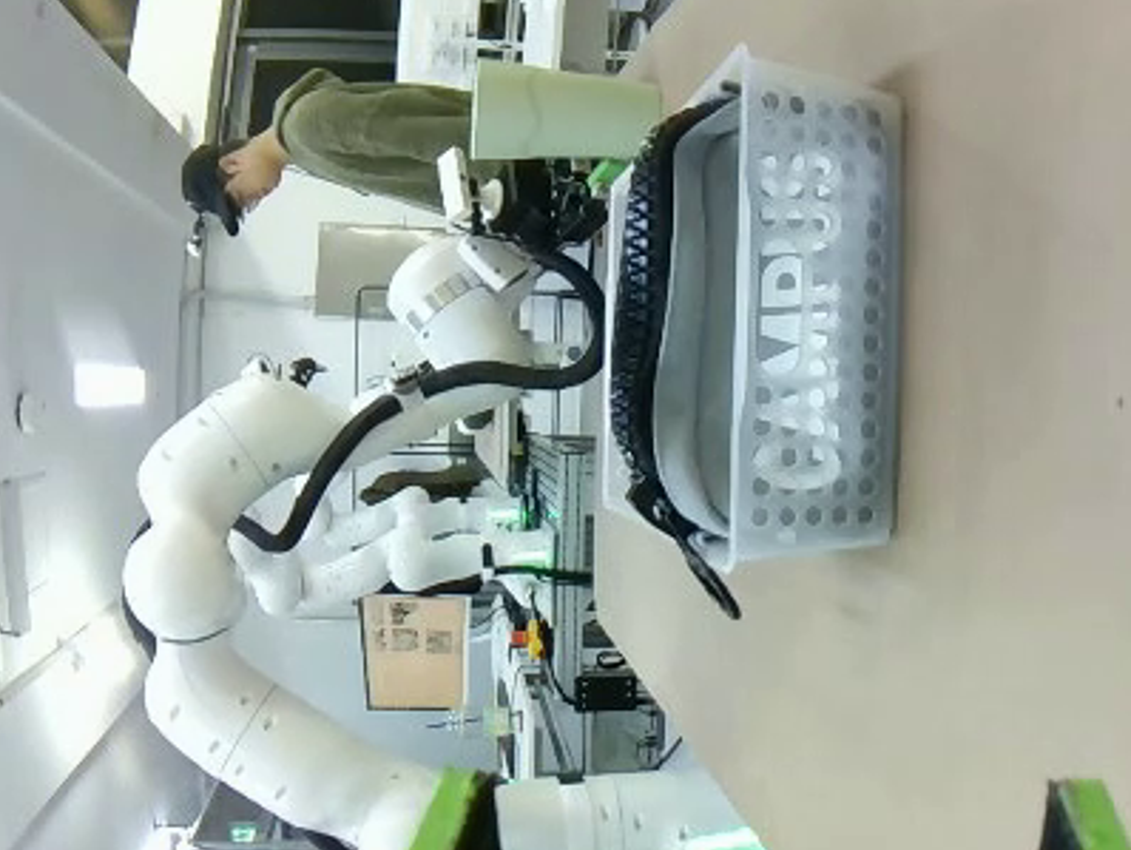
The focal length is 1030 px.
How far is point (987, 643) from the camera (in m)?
0.36
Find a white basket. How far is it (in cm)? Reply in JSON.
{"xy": [777, 396], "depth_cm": 42.4}
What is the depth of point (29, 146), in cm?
273.9
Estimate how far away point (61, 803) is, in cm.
302.3
